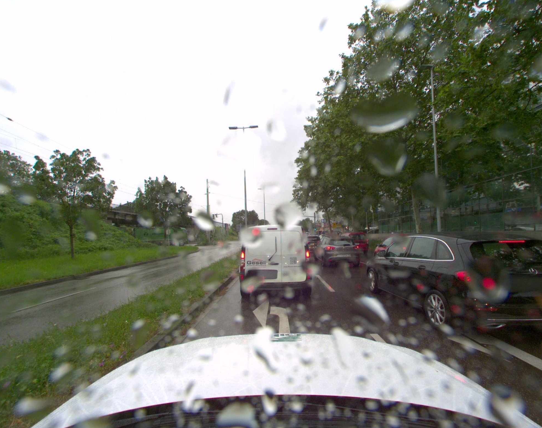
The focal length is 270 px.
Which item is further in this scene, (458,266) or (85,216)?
(85,216)

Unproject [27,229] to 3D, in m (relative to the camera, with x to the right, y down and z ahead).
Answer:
(-19.02, 1.22, 21.20)

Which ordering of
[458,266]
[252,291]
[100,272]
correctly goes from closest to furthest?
1. [458,266]
2. [252,291]
3. [100,272]

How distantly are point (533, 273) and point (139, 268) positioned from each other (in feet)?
65.8

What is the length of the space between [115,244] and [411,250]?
30.2m

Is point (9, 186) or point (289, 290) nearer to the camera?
point (289, 290)

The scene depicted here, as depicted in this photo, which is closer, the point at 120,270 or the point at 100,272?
the point at 100,272

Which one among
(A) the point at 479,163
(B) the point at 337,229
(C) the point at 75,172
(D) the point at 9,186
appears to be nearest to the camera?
(A) the point at 479,163

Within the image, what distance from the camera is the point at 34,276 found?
37.4ft

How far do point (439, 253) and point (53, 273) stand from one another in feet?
49.8

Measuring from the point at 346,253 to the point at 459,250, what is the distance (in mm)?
8198

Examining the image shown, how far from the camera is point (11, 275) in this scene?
11.8 meters

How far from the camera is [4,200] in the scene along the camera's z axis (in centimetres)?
2473

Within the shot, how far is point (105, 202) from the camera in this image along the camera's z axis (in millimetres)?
20631

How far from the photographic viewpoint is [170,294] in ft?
20.3

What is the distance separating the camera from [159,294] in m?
5.69

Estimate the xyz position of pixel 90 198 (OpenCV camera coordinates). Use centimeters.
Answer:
(-1140, -90, 1726)

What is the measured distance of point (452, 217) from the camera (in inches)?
1675

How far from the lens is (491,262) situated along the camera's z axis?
3.58 metres

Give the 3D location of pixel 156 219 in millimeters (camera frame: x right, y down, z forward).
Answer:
(-15087, 786, 35671)

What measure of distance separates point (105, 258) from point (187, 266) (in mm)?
8861

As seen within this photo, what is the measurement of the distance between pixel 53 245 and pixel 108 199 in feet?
22.0

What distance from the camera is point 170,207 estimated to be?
1364 inches
